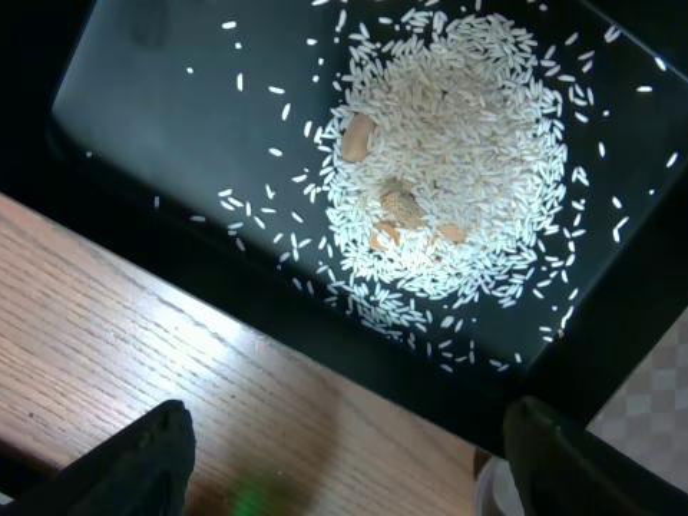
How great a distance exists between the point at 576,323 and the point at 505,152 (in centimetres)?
9.0

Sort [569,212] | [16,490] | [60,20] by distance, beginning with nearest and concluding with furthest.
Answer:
[60,20] < [569,212] < [16,490]

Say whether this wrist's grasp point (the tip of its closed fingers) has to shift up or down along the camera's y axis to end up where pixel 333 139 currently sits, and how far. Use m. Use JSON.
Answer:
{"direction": "up", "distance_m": 0.084}

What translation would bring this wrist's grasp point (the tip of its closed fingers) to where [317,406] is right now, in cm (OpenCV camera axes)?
(-1.3, 4.2, 14.2)

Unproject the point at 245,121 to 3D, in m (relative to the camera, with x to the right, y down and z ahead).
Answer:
(-0.041, -0.058, 0.196)

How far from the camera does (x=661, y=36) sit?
18.4cm

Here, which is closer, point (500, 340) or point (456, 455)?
point (500, 340)

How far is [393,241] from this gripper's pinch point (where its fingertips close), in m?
0.123

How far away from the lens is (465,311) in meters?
0.221

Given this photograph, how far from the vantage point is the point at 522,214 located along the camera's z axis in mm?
207

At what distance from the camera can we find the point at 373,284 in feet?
0.709

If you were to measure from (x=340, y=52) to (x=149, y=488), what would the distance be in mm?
168

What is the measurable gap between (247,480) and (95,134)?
18.8 cm

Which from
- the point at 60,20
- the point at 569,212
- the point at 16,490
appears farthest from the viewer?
the point at 16,490

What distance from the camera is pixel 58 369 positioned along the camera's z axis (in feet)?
0.748

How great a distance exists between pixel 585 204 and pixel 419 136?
0.083 m

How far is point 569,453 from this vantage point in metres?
0.065

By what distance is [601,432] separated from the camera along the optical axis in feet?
0.787

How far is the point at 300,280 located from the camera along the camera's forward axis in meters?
0.215

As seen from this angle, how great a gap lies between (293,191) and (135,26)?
9.0 centimetres

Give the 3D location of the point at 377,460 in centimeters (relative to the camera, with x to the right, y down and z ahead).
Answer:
(1.8, 10.8, 24.7)

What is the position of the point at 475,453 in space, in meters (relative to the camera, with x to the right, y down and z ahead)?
(0.070, 0.104, 0.247)

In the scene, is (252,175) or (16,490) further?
(16,490)

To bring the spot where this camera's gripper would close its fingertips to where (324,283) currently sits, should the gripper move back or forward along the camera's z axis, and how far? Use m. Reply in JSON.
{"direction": "forward", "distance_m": 0.120}

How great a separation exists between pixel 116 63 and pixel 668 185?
244 mm

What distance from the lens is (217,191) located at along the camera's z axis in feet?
0.667

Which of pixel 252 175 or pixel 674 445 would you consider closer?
pixel 252 175
